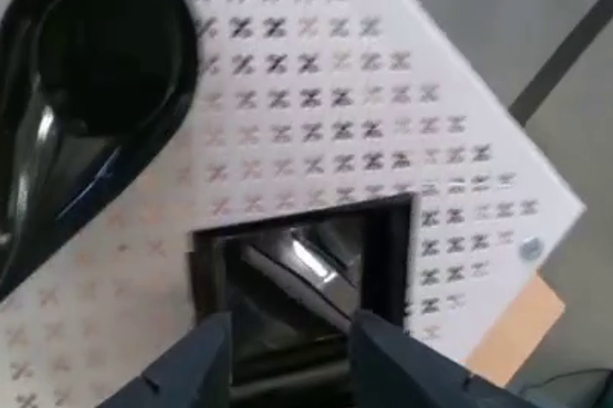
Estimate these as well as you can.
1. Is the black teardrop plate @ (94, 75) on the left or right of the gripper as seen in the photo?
Left, no doubt.
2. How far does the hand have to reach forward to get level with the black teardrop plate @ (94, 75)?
I'd say 4.7 centimetres.
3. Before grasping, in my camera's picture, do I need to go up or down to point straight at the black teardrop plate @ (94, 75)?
Shift up.
